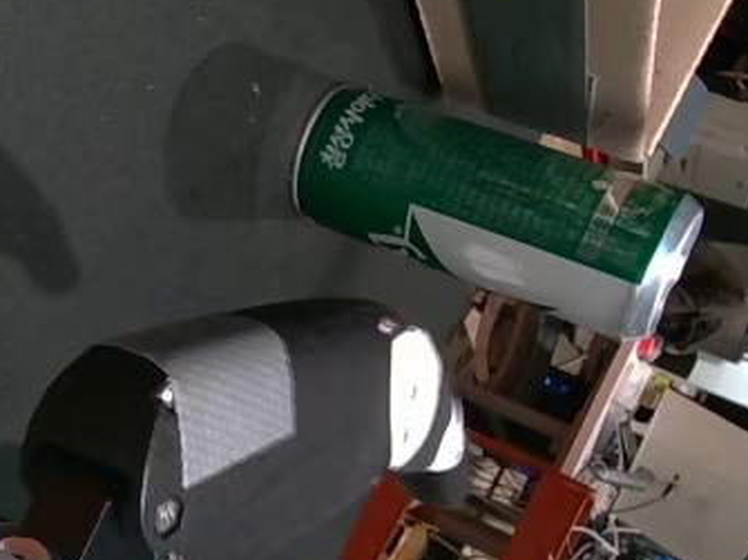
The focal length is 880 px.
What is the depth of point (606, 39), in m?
0.294
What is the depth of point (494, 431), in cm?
217.3
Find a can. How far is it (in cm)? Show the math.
Pixel: (552, 228)
Opposite edges: (305, 133), (676, 276)
Size in the image = √((676 − 305)² + (276 − 133)²) = 398 px
Actual size ≈ 12.9 cm
Depth = focal length × actual size ÷ size in the image = 880 × 12.9 ÷ 398 = 28.5 cm
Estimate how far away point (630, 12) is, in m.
0.275
